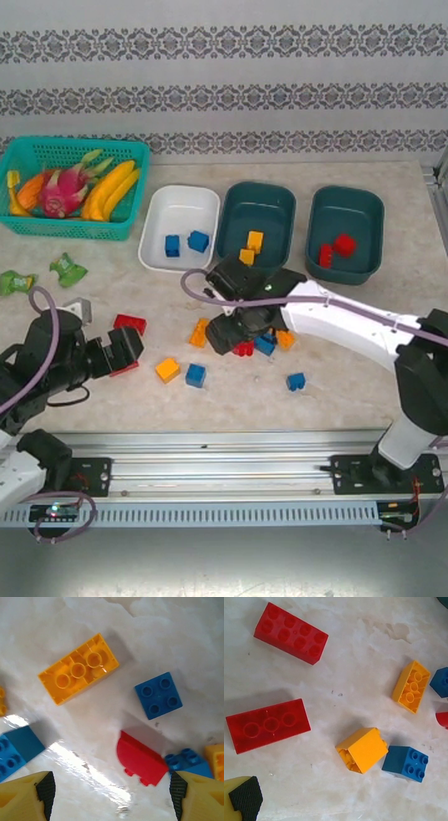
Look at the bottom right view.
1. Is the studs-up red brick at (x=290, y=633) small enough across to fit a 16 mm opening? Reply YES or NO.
NO
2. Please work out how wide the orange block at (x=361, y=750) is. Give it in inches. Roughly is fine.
2 in
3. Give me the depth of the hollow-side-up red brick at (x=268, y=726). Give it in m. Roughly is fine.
0.20 m
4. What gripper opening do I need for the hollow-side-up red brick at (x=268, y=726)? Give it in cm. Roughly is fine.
3 cm
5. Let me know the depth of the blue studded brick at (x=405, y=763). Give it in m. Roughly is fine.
0.26 m
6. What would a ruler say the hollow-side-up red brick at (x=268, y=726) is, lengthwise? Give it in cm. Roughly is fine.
6 cm
